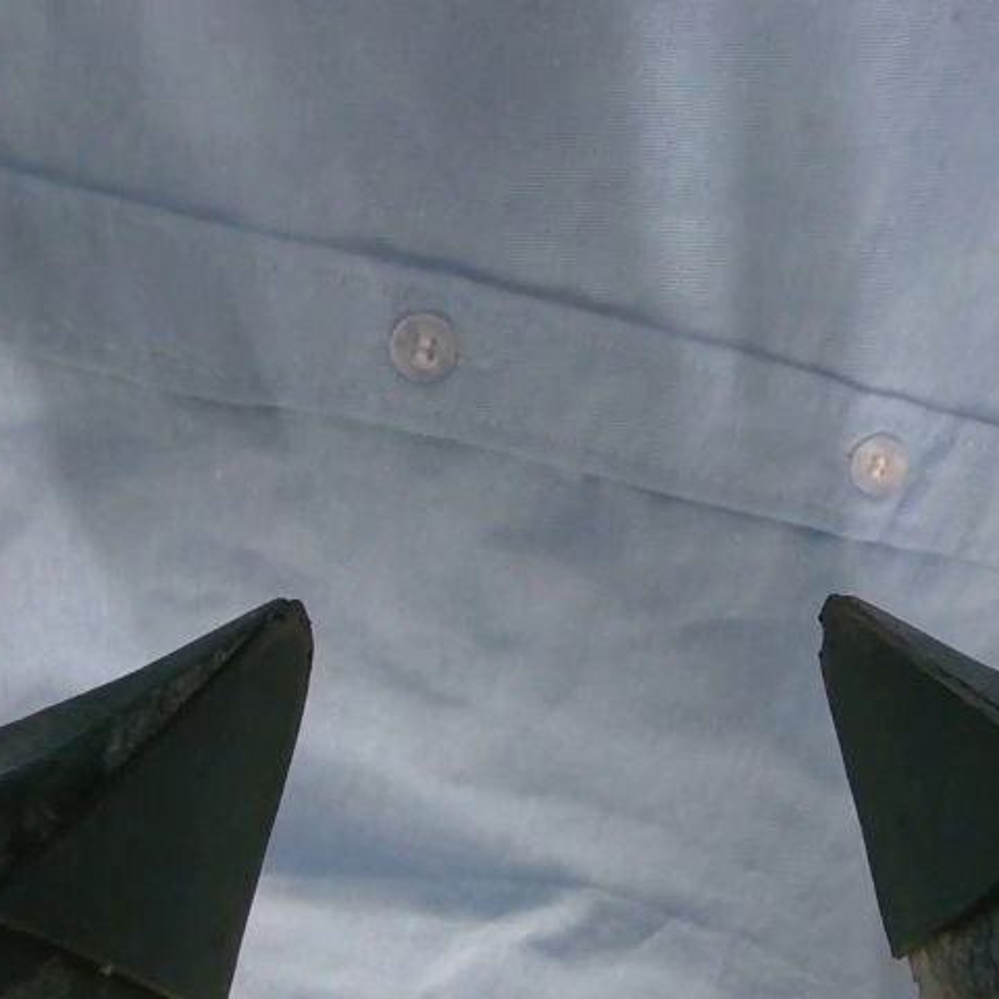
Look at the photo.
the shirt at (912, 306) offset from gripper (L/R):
Right by 6.5 centimetres
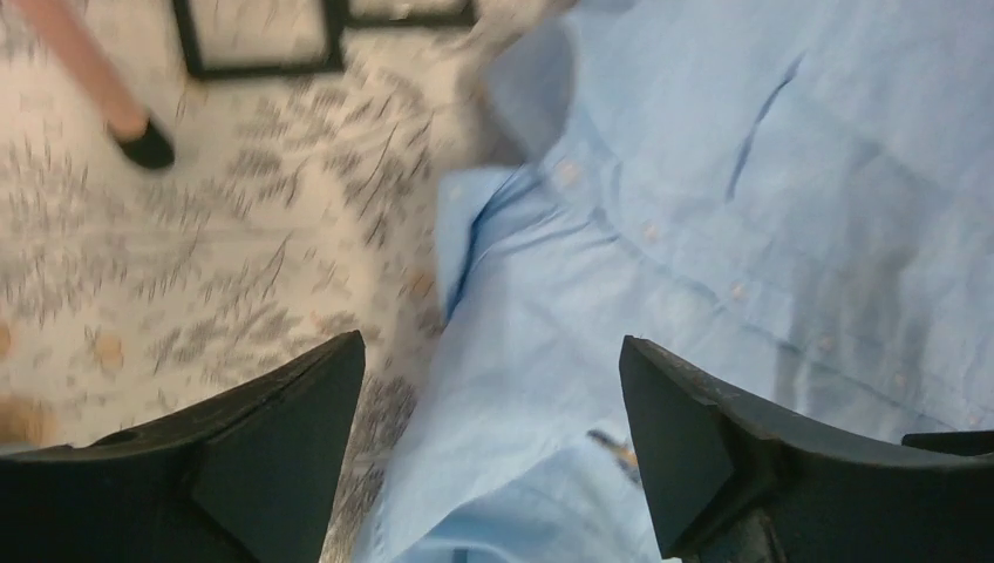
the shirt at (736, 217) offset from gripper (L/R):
Right by 15.1 centimetres
